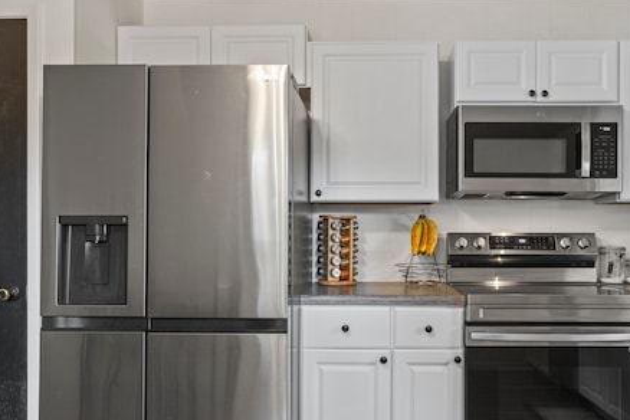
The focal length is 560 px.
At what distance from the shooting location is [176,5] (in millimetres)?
3168

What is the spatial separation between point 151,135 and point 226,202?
14.4 inches

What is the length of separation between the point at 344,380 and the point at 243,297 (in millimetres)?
620

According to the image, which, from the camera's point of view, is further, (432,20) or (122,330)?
(432,20)

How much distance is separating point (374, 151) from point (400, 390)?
1112 mm

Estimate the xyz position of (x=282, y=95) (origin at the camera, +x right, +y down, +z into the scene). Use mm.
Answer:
(-114, -414, 2062)

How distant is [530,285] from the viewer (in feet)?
8.96

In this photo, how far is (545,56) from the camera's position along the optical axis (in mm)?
2578

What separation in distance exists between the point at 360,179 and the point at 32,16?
156 cm

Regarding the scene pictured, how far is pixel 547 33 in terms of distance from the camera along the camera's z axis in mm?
2926

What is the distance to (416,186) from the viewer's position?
2.66m

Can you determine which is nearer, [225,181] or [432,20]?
[225,181]

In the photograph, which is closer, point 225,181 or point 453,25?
point 225,181

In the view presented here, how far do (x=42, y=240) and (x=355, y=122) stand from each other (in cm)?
142

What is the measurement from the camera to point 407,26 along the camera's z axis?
9.90ft

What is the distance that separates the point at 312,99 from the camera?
271 centimetres

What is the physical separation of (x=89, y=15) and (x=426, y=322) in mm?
2000

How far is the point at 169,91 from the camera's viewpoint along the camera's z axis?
2.10 metres

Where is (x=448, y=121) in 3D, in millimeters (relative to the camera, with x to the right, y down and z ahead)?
(694, -460, 2874)

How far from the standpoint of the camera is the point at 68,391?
2.10 m

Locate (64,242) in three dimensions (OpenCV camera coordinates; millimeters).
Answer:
(-915, 121, 2130)
